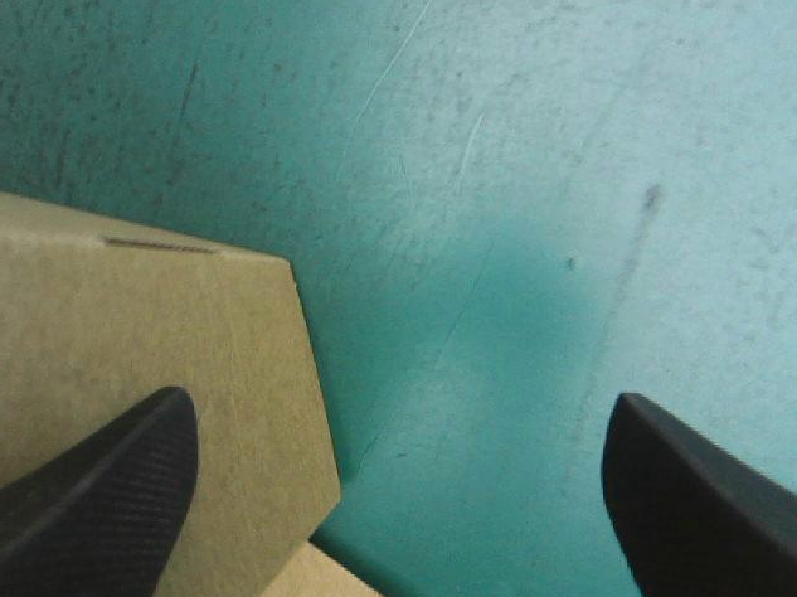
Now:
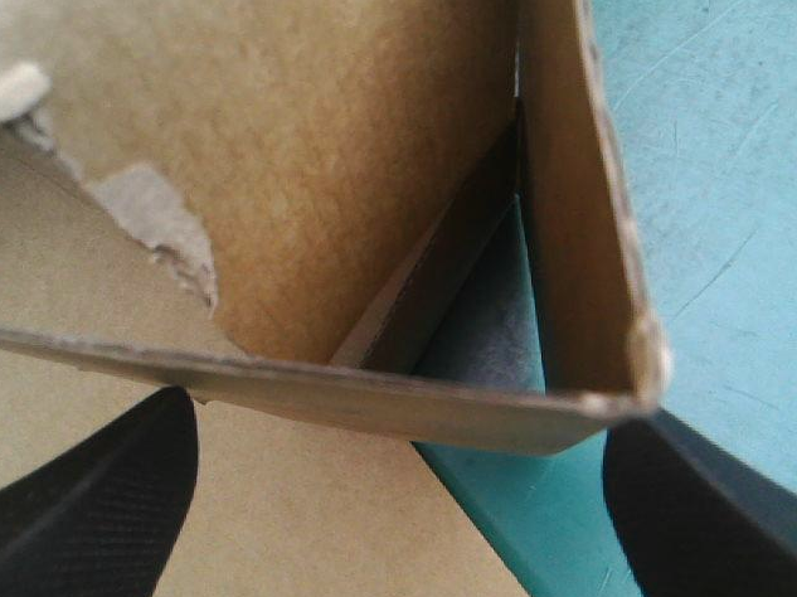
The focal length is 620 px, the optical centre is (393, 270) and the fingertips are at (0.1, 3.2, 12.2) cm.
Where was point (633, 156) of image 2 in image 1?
[374, 199]
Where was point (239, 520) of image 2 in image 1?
out of view
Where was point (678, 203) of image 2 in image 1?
[423, 233]
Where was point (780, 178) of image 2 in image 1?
[502, 186]
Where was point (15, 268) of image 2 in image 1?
out of view
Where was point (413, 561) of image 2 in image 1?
out of view
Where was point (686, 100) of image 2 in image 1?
[404, 130]
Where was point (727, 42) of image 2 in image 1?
[424, 59]
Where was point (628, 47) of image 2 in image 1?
[338, 88]
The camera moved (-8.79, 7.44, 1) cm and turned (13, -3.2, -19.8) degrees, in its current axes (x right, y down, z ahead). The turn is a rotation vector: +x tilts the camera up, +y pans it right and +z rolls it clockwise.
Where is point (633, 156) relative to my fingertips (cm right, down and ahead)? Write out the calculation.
In image 1: (374, 199)
Lens distortion: small
Without the rotation = (374, 199) rotated by (-13, 3.2, 19.8) degrees = (409, 341)
Shift in x = 409 − 633 = -224 px
Pixels from centre = 409 − 393 = 16 px
Depth = (focal length × move right − pixels from centre × move ahead) ÷ shift = (620 × (-8.79) − 16 × 1) ÷ (-224) = (-5449.8 − 16) ÷ (-224) = -5465.8 ÷ (-224) = 24.4 cm
Right of the camera = (x − centre x) × depth ÷ focal length = (633 − 393) × 24.4 ÷ 620 = 9.4 cm
Down from the camera = (y − centre y) × depth ÷ focal length = (156 − 270) × 24.4 ÷ 620 = -4.5 cm
Offset = (right, down, depth) − fingertips = (9.4, -4.5, 24.4) − (0.1, 3.2, 12.2) = (9.3, -7.7, 12.2) cm
Between the fingers? no
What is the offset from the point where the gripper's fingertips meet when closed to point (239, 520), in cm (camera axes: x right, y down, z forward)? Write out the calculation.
In image 1: out of view, so can't triangulate
Depth by eye ≈ 24.6 cm
Right of the camera ≈ -6.0 cm
Down from the camera ≈ 9.8 cm
Offset = (right, down, depth) − fingertips = (-6.0, 9.8, 24.6) − (0.1, 3.2, 12.2) = (-6.1, 6.6, 12.4) cm
Between the fingers? no
